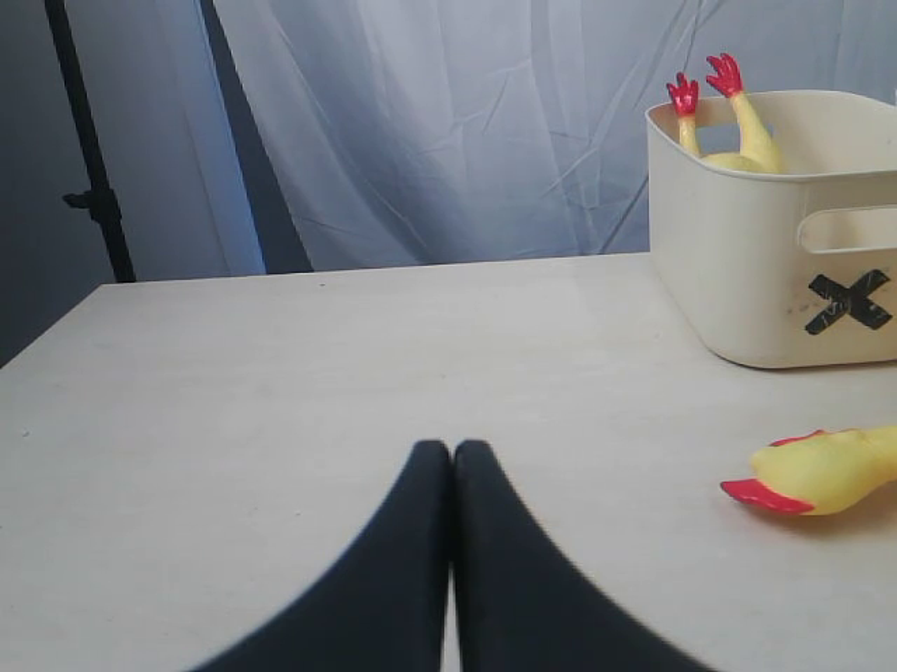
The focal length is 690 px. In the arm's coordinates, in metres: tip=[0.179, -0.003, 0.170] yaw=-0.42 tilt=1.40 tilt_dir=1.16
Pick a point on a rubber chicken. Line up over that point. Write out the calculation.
Rubber chicken: at (820, 472)
Where the gripper would land: below the picture
Offset right in the picture ~ 0.177 m
Offset up in the picture ~ 0.180 m
Picture right, in the arm's axes = (cos(yaw), sin(yaw)) = (cos(-0.42), sin(-0.42)) = (0.913, -0.408)
Picture up, in the arm's axes = (-sin(yaw), cos(yaw)) = (0.408, 0.913)
Move = offset right * picture right + offset up * picture up = 0.177 * (0.913, -0.408) + 0.180 * (0.408, 0.913) = (0.235, 0.092) m
Goal = tip + move = (0.179, -0.003) + (0.235, 0.092) = (0.414, 0.089) m
Length of the move = sqrt(0.235**2 + 0.092**2) = 0.252 m
Lined up already (within 0.02 m)? 0.252 >= 0.02, so no
